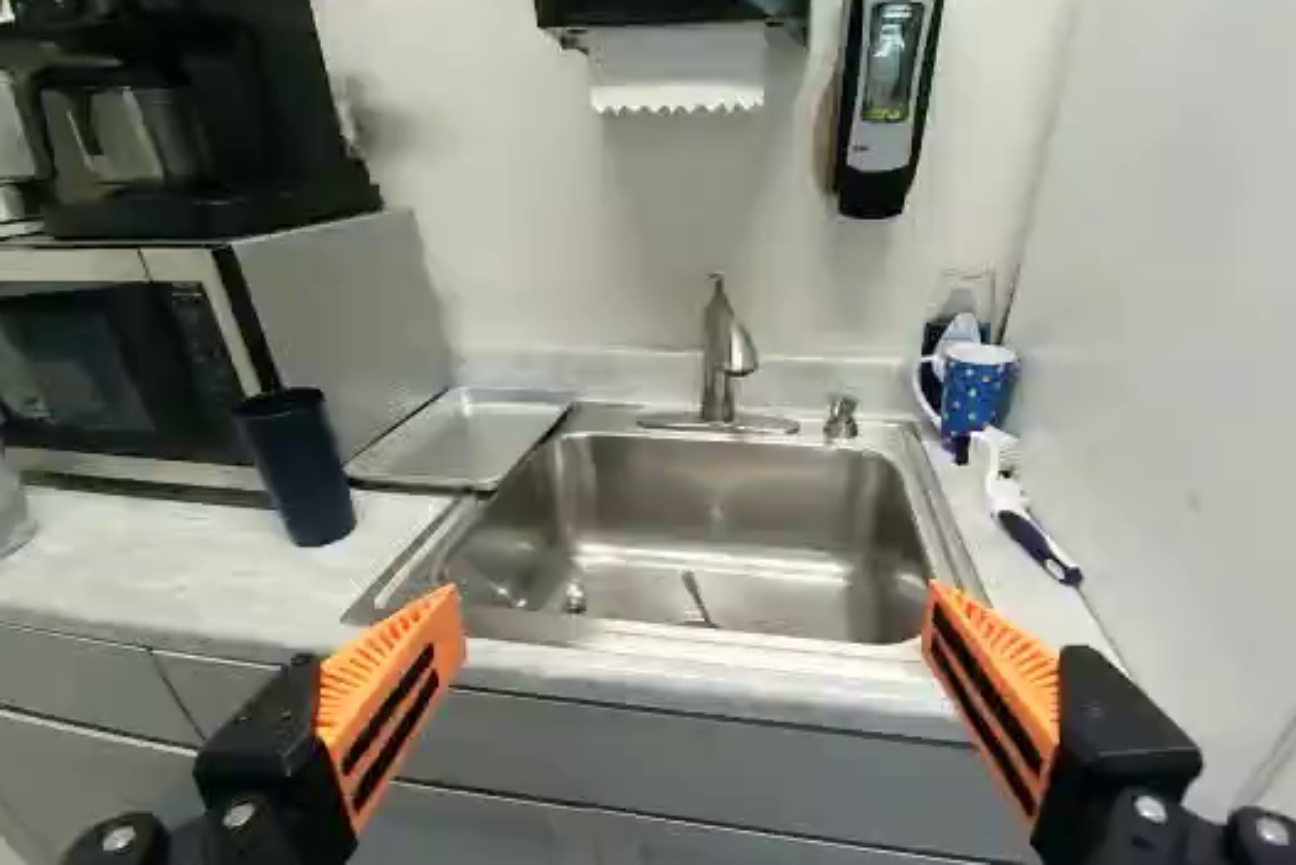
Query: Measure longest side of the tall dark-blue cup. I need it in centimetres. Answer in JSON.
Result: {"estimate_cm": 18.3}
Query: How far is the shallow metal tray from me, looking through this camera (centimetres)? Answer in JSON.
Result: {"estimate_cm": 89.0}
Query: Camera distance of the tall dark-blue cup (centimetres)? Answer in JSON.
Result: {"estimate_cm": 61.7}
